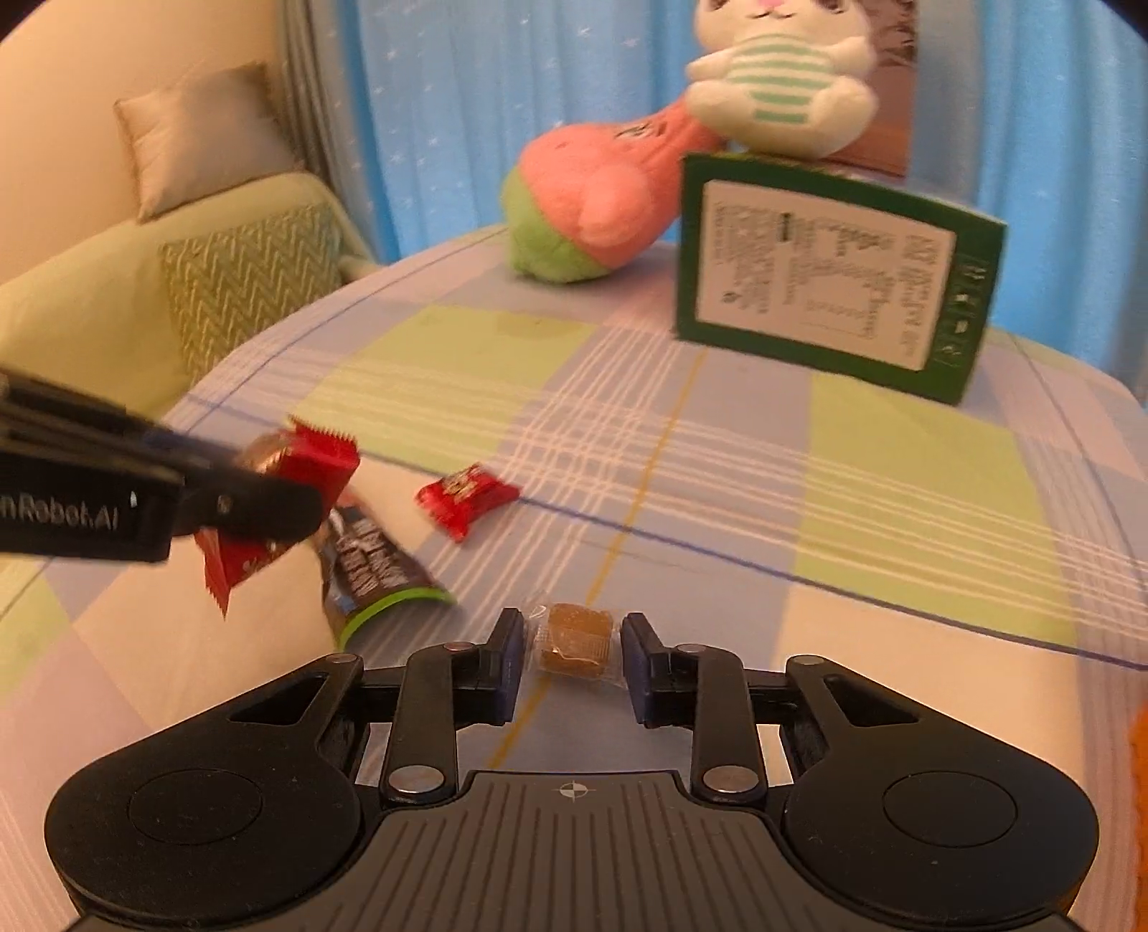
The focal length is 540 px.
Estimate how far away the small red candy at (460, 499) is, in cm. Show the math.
Actual span ≈ 3.2 cm
Opposite edges: (434, 520), (493, 474)
Span in pixels = √((493 - 434)² + (520 - 474)²) = 75 px
Depth = focal length · actual span / span in pixels = 540 · 3.2 / 75 = 23.0 cm
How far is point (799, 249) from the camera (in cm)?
27.5
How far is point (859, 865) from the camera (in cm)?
3.9
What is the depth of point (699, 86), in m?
0.249
